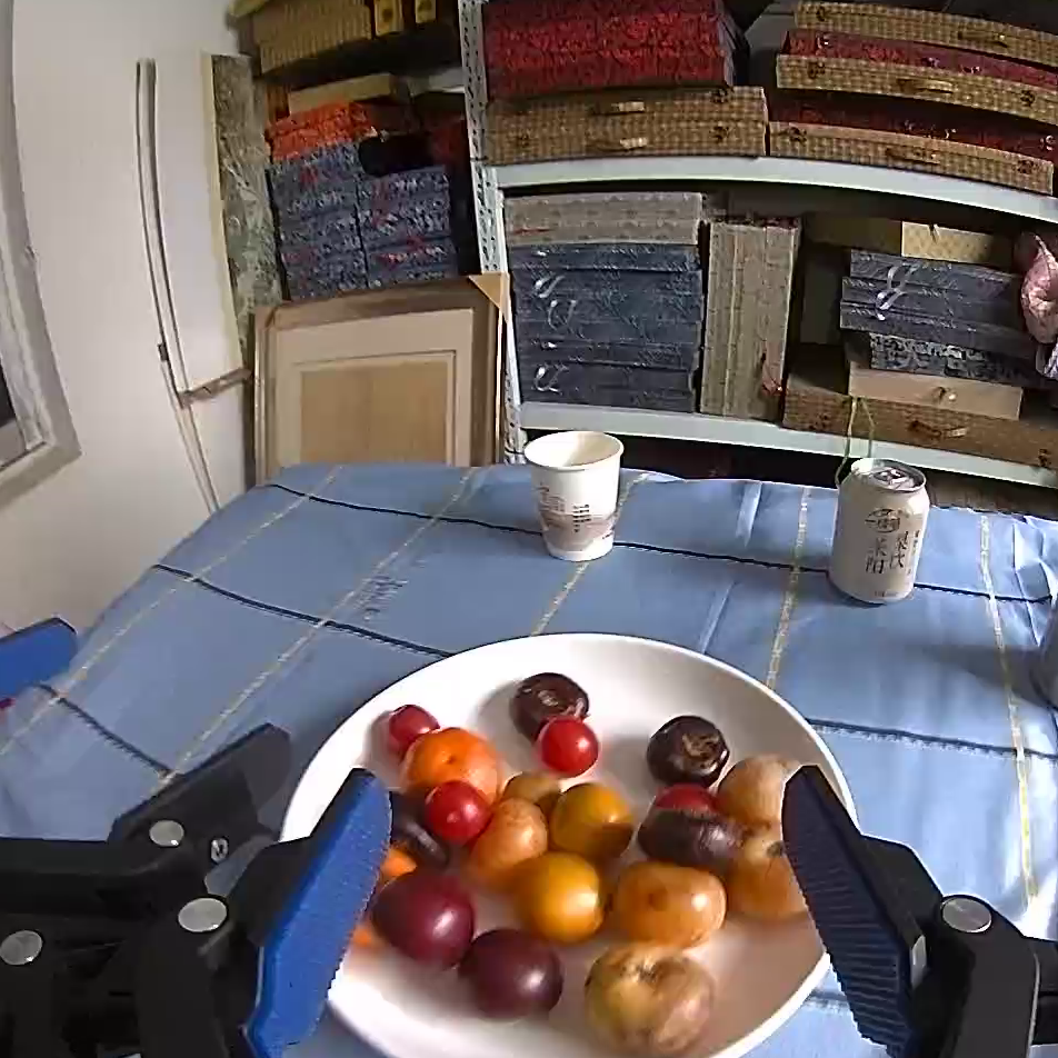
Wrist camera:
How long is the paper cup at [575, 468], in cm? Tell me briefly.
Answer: close to 10.2 centimetres
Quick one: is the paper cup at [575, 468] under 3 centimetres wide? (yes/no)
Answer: no
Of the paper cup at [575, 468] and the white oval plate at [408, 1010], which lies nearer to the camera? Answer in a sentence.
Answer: The white oval plate is the nearer one.
